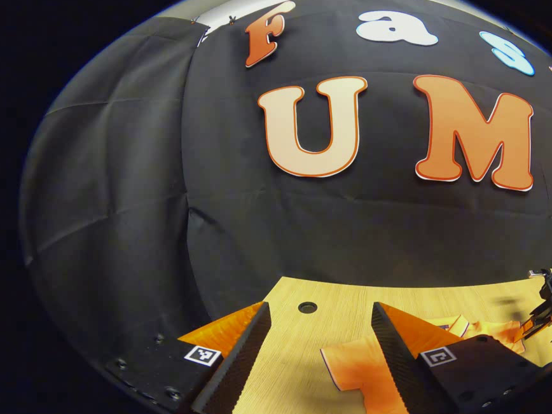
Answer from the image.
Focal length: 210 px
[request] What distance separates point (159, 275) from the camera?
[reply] It's 53.9 centimeters away.
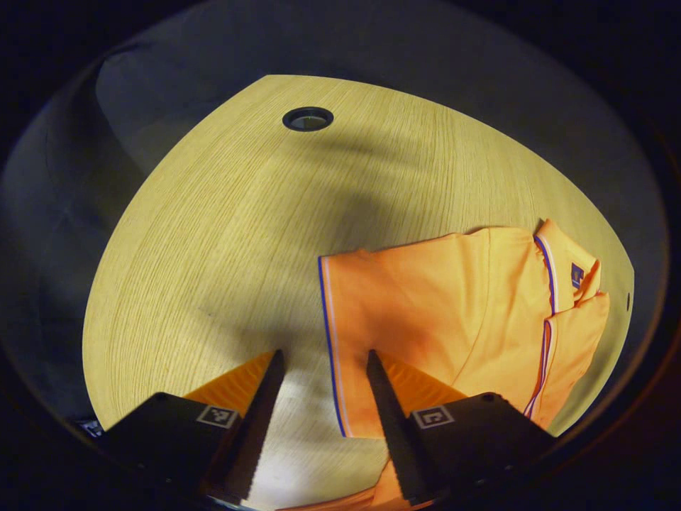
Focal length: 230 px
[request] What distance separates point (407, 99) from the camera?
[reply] It's 23.8 centimeters away.
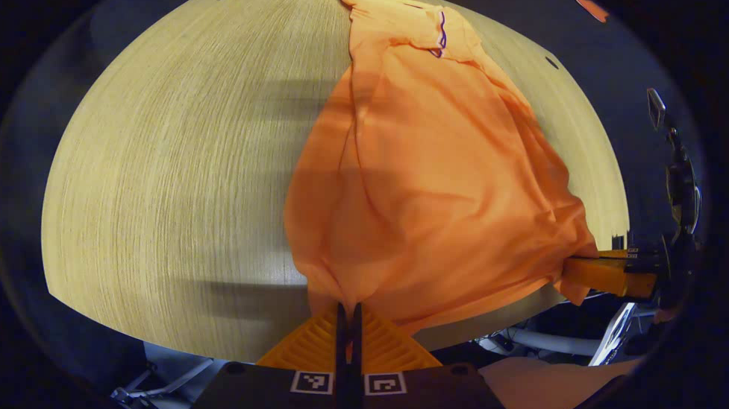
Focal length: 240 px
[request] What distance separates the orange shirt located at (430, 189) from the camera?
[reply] It's 17.2 centimeters away.
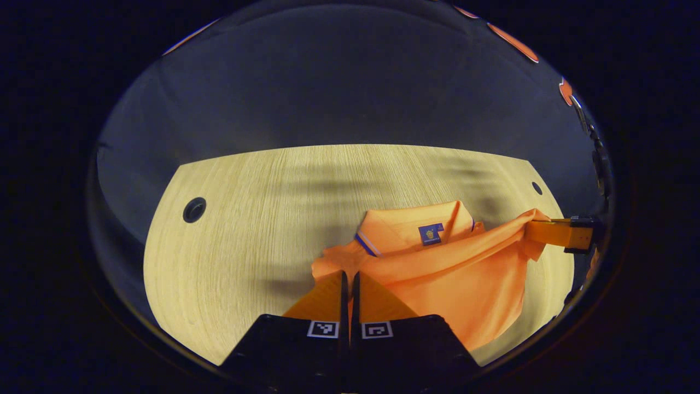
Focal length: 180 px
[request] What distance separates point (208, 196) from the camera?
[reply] It's 24.1 centimeters away.
